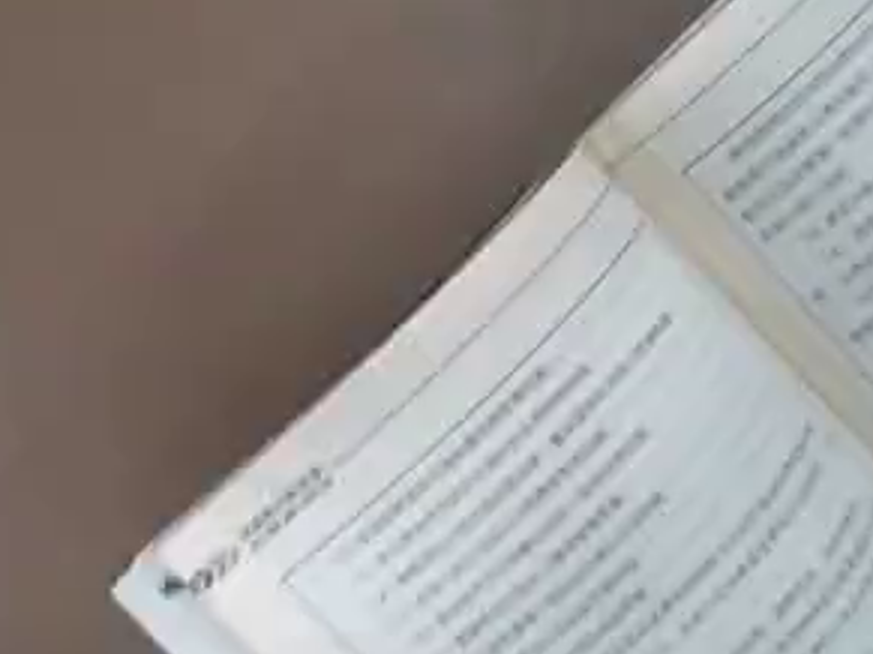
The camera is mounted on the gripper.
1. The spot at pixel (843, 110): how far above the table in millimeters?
26
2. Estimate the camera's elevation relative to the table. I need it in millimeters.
296
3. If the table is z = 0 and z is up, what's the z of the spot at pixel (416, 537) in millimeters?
35
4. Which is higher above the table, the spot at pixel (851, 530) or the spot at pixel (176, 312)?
spot at pixel (851, 530)
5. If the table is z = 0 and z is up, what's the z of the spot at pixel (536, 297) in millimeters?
37
